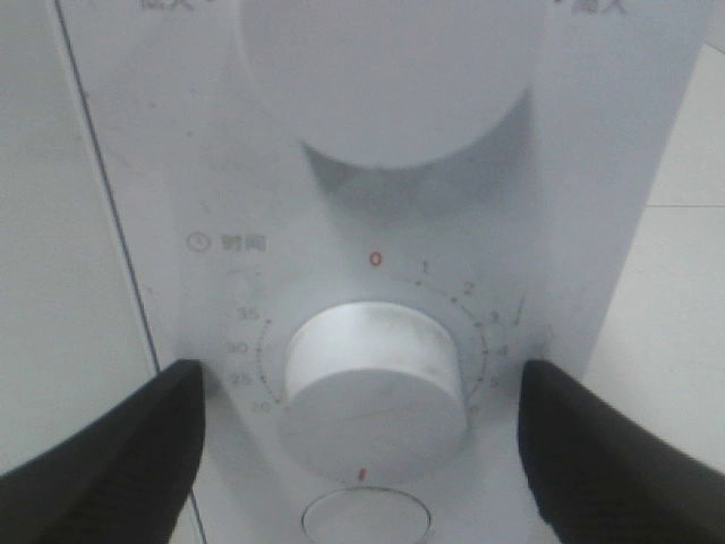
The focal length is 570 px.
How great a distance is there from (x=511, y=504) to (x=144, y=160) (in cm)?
12.7

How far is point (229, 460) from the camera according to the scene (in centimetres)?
13.9

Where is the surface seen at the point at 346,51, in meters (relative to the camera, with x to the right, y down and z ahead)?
(-0.002, -0.024, 0.067)

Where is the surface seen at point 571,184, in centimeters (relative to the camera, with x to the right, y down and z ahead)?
(3.6, -1.1, 9.7)

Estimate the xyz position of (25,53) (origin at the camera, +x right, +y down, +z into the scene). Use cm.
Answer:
(-4.9, -2.9, 8.3)

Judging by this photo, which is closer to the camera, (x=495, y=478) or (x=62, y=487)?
(x=62, y=487)

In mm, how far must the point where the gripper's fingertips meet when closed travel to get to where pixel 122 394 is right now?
53

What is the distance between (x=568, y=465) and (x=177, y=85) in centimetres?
8.9

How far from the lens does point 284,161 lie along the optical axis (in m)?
0.093

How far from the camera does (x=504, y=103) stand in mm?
72

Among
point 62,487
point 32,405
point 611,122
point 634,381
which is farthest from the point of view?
point 634,381

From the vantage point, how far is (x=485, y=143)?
9.2 centimetres

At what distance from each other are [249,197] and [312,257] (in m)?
0.016

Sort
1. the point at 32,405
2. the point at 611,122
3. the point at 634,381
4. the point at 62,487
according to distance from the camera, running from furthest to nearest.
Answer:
the point at 634,381 → the point at 32,405 → the point at 611,122 → the point at 62,487

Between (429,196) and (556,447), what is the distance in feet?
0.166

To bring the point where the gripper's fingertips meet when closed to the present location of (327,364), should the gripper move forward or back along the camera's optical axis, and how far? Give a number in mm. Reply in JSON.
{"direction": "back", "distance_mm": 19}

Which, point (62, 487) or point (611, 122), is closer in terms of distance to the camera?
point (62, 487)

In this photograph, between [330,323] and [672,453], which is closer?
[672,453]

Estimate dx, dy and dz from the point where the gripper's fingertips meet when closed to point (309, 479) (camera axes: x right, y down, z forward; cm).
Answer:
(-1.4, 2.7, 2.4)

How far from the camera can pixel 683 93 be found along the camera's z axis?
0.088 m

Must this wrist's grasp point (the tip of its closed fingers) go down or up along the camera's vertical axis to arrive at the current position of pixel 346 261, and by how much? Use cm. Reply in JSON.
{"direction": "up", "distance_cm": 2.9}

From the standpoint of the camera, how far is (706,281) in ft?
1.101

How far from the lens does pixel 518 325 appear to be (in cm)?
11.5

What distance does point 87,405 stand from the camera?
0.128 meters

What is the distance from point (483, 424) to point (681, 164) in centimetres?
41.8

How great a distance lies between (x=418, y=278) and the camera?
0.108 meters

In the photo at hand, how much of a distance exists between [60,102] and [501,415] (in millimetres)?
108
